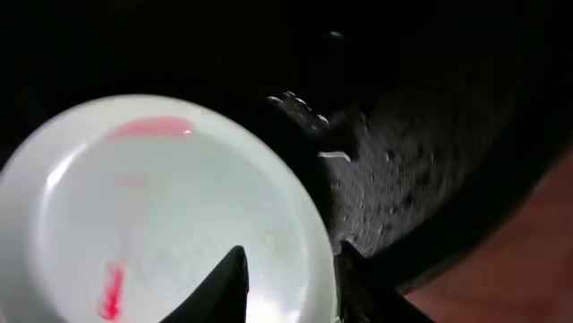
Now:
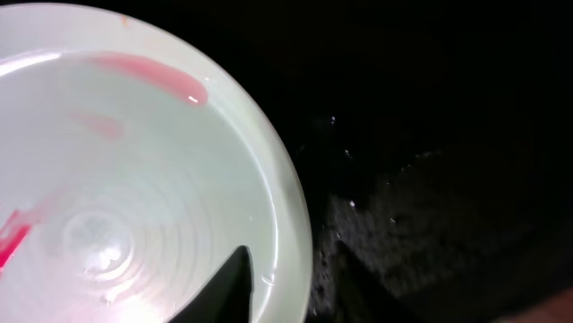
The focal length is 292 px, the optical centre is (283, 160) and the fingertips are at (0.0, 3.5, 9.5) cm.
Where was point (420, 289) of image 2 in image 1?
[435, 209]
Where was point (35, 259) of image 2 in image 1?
[137, 291]
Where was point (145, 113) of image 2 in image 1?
[155, 159]
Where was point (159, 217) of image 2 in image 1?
[201, 231]
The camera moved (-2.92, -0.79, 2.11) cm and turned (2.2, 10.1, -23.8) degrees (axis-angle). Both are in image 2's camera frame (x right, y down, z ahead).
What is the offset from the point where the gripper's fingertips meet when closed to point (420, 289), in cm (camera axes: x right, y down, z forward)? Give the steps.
Match in image 1: (435, 209)
Lens distortion: small
Corrected for the turn = (435, 209) rotated by (-2.2, -10.1, 23.8) degrees = (345, 261)
Shift in x = 345 - 420 = -75 px
Pixels from centre = 345 - 283 = 62 px
Depth = (focal length * move right - pixels from centre * move ahead) / shift = (292 * (-2.92) - 62 * 2.11) / (-75) = (-852.64 - 130.82) / (-75) = -983.46 / (-75) = 13.1 cm
Right of the camera = (x - centre x) * depth / focal length = (420 - 283) * 13.1 / 292 = 6.1 cm
Down from the camera = (y - centre y) * depth / focal length = (289 - 160) * 13.1 / 292 = 5.8 cm
Offset = (right, down, depth) - fingertips = (6.1, 5.8, 13.1) - (0.0, 3.5, 9.5) = (6.1, 2.3, 3.6) cm
Is that point where the fingertips would close? no
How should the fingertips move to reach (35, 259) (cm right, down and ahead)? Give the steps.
Match in image 1: (137, 291)
Lens distortion: small
Corrected for the turn = (137, 291) rotated by (-2.2, -10.1, 23.8) degrees = (12, 230)
Shift in y = 230 - 259 = -29 px
Pixels from centre = 230 - 160 = 70 px
Depth = (focal length * move down - pixels from centre * move ahead) / shift = (292 * (-0.79) - 70 * 2.11) / (-29) = (-230.68 - 147.7) / (-29) = -378.38 / (-29) = 13.0 cm
Right of the camera: about -11.2 cm
Down from the camera: about 4.5 cm
Offset = (right, down, depth) - fingertips = (-11.2, 4.5, 13.0) - (0.0, 3.5, 9.5) = (-11.2, 1.0, 3.5) cm
Is that point where the fingertips would close? no
